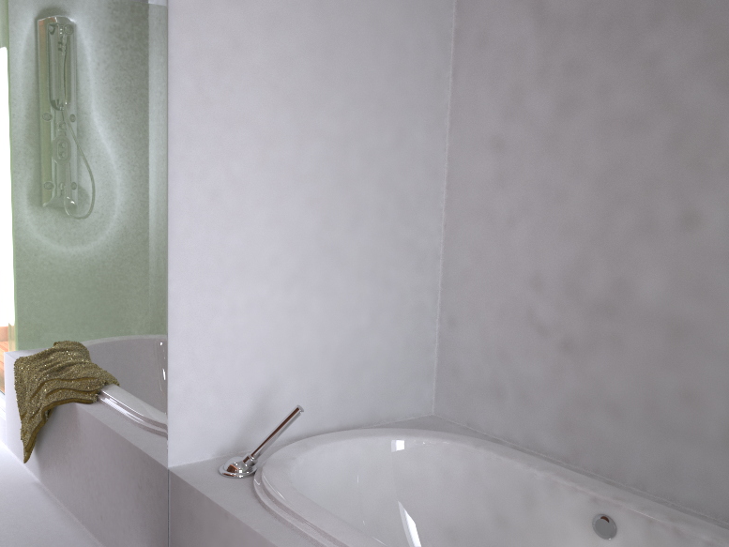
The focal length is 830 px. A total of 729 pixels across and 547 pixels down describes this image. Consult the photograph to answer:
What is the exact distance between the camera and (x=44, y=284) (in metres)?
2.07

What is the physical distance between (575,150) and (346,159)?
0.69 meters

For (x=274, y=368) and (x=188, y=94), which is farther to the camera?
(x=274, y=368)

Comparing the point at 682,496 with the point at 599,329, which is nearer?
the point at 682,496

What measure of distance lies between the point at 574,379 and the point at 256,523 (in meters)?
1.06

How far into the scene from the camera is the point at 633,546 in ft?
7.05

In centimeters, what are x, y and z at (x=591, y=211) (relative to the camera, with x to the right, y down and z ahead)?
(66, -18, 245)

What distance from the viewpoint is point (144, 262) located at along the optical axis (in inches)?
87.7

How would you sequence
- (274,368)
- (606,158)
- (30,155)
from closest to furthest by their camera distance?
1. (30,155)
2. (606,158)
3. (274,368)

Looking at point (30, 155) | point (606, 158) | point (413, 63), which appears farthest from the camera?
point (413, 63)

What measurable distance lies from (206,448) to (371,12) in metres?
1.43

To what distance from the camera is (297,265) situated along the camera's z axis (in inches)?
101

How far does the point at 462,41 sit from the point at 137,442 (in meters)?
1.66

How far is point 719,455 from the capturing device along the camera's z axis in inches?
85.5

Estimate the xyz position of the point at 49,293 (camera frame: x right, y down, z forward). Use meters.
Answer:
(-0.80, 0.05, 2.08)

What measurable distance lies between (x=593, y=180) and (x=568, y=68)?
0.34 meters

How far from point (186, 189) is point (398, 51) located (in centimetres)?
87

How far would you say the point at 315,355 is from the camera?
265 centimetres

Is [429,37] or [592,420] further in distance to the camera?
[429,37]

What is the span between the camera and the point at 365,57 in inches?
104

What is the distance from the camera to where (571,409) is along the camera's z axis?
2.53 m

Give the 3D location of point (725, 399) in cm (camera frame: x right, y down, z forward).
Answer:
(92, 32, 215)

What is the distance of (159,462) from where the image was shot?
233 centimetres
